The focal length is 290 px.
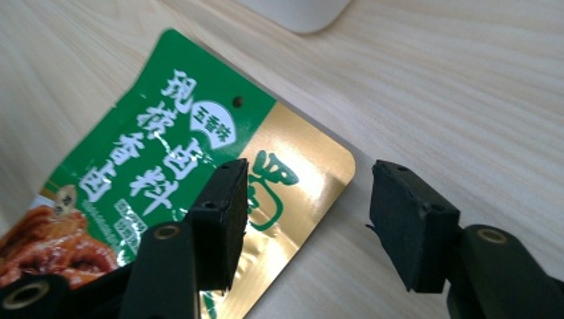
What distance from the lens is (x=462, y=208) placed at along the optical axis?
13.5cm

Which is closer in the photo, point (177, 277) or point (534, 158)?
point (177, 277)

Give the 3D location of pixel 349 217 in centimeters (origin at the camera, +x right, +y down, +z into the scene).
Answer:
(3.4, 3.0, 14.7)

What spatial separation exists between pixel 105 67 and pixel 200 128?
11.8 cm

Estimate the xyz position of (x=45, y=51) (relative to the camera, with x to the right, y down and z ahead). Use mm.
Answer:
(-213, -98, 259)

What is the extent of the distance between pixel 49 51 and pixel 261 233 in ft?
0.859

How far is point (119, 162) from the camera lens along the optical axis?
18.4 cm

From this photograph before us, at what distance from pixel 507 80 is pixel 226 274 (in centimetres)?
16.1

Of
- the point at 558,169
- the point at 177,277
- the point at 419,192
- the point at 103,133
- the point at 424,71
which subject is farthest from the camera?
the point at 103,133

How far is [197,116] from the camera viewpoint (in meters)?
0.180

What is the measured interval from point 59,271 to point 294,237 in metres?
0.146

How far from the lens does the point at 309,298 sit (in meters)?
0.142

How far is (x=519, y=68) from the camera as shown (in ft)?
0.471

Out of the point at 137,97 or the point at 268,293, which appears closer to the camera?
the point at 268,293

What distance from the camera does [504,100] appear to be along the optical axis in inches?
5.58

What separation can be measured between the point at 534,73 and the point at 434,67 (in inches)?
1.75

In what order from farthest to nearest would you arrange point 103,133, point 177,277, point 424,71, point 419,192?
point 103,133 > point 424,71 > point 419,192 > point 177,277

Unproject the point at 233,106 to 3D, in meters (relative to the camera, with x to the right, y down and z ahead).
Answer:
(-0.029, -0.031, 0.172)

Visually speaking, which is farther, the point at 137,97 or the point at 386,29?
the point at 137,97

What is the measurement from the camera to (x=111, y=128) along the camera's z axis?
0.642ft

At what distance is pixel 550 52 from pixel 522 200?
7.6 cm

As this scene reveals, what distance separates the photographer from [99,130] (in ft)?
0.649

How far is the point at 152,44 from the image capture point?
22.3 centimetres
